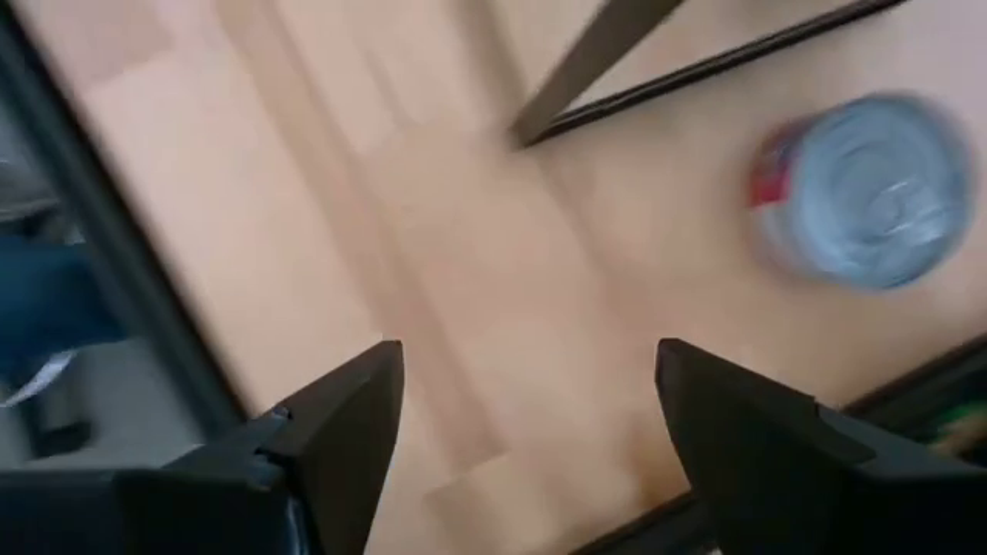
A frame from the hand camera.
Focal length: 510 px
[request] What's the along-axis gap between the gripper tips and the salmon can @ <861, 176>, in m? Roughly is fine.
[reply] 0.12 metres
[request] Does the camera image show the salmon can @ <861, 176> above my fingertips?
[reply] yes
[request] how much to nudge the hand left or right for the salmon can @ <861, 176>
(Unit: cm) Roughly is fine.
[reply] right 15 centimetres
